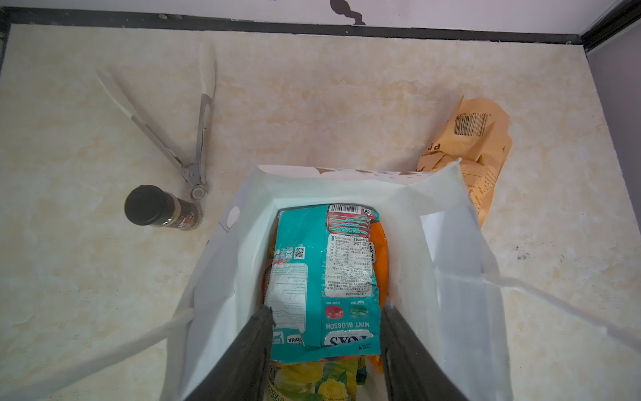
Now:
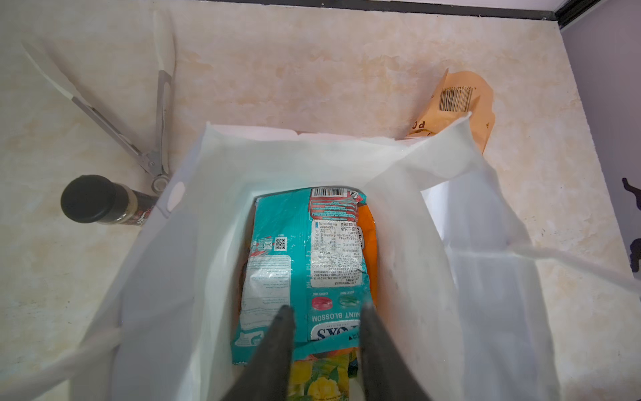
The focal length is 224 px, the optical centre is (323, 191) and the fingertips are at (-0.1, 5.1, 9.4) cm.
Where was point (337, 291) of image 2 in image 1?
[348, 301]
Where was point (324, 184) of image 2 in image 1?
[341, 202]
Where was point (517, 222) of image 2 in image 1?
[491, 254]
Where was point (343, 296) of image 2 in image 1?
[353, 306]
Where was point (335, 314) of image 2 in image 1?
[346, 323]
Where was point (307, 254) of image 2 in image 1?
[322, 264]
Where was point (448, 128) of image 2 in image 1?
[445, 168]
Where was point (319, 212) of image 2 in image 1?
[335, 227]
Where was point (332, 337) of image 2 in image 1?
[343, 345]
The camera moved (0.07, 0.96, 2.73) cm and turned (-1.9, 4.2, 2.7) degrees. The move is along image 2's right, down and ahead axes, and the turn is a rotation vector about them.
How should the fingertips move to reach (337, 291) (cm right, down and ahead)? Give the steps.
Match in image 1: (348, 301)
Lens distortion: small
With the camera's turn undone = (348, 301) rotated by (1.9, -4.2, -2.7) degrees = (336, 290)
Shift in x = 336 − 337 = -1 px, too small to triangulate
Depth ≈ 19.9 cm
Right of the camera ≈ 1.2 cm
Down from the camera ≈ 8.3 cm
Offset = (right, down, depth) − fingertips = (1.2, 8.3, 19.9) − (-0.1, 5.1, 9.4) = (1.3, 3.2, 10.5) cm
If I closed now, would that point be between the fingertips? no
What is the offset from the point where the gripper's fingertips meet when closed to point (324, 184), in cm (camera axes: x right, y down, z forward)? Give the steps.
Match in image 1: (341, 202)
Lens distortion: small, but non-square pixels can throw off triangulation
Depth ≈ 21.8 cm
Right of the camera = (x − centre x) × depth / focal length = (324 − 323) × 21.8 / 224 = 0.1 cm
Down from the camera = (y − centre y) × depth / focal length = (184 − 191) × 21.8 / 224 = -0.7 cm
Offset = (right, down, depth) − fingertips = (0.1, -0.7, 21.8) − (-0.1, 5.1, 9.4) = (0.2, -5.8, 12.4) cm
If I closed now, would that point be between the fingertips? no
